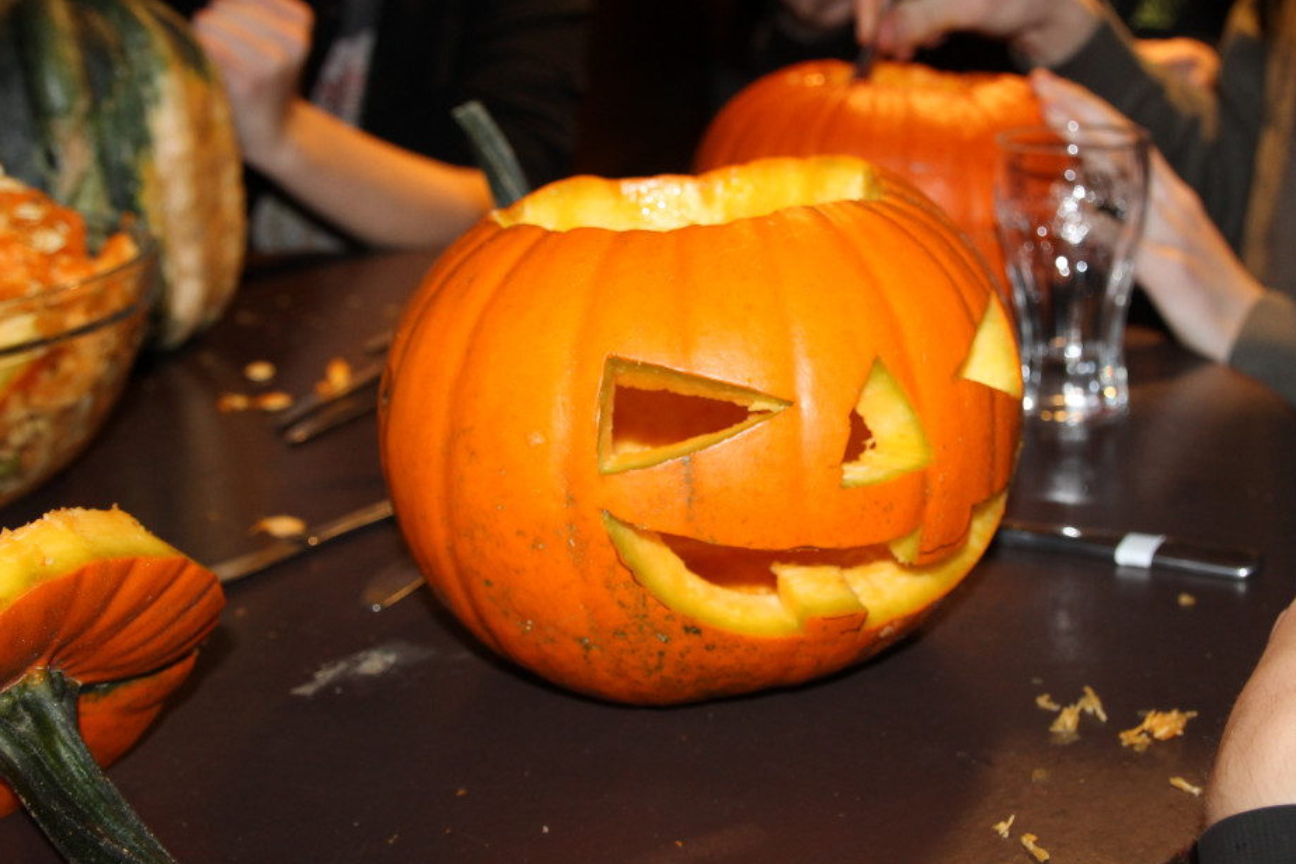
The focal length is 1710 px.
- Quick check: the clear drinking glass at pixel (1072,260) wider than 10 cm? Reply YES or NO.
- NO
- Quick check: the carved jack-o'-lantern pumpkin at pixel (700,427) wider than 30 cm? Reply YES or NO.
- NO
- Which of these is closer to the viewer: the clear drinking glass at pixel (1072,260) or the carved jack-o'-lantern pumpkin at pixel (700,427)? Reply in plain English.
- Depth-wise, of the clear drinking glass at pixel (1072,260) and the carved jack-o'-lantern pumpkin at pixel (700,427), the nearer is the carved jack-o'-lantern pumpkin.
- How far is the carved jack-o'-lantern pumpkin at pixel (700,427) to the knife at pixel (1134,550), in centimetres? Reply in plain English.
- The actual distance between the carved jack-o'-lantern pumpkin at pixel (700,427) and the knife at pixel (1134,550) is close to 20.3 cm.
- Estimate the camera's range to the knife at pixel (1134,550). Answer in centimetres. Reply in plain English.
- The depth of the knife at pixel (1134,550) is 75.8 cm.
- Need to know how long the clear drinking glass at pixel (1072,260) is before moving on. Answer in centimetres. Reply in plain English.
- Tip to tip, the clear drinking glass at pixel (1072,260) measures about 16.9 cm.
